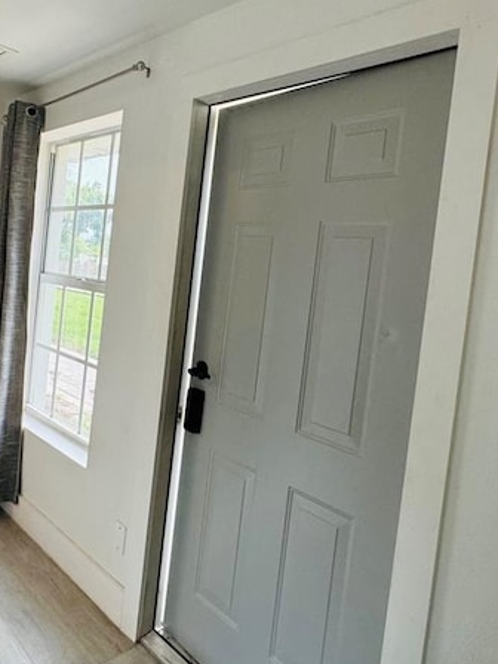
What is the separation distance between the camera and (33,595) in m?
2.07

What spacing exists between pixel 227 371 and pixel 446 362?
76cm

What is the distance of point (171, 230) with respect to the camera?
5.75 ft

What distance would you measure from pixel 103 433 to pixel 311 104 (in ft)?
4.83

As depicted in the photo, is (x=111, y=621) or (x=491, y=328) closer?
(x=491, y=328)

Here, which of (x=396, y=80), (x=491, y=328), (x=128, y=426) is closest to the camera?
(x=491, y=328)

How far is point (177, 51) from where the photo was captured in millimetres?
1762

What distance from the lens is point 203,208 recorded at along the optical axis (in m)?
1.77

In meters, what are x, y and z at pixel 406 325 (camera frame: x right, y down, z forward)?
(0.38, -0.02, 1.32)

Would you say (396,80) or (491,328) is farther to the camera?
(396,80)

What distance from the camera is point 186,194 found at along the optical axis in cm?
171

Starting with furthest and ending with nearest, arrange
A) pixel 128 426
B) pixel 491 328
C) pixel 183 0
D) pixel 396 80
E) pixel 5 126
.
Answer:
pixel 5 126 > pixel 128 426 > pixel 183 0 > pixel 396 80 > pixel 491 328

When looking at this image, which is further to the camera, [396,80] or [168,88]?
[168,88]

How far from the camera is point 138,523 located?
1.90 m

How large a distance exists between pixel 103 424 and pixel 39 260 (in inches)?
40.7

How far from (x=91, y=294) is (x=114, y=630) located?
1.36 m

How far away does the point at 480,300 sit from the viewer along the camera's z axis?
112 centimetres

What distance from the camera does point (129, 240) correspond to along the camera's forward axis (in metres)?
1.98

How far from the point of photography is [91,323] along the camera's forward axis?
232 centimetres

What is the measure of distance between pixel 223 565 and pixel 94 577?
2.25 ft

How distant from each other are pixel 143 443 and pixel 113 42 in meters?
1.57

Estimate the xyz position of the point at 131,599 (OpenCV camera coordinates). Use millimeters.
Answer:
(-449, 978, 1930)

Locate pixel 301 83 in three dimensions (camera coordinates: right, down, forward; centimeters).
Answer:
(15, -74, 149)
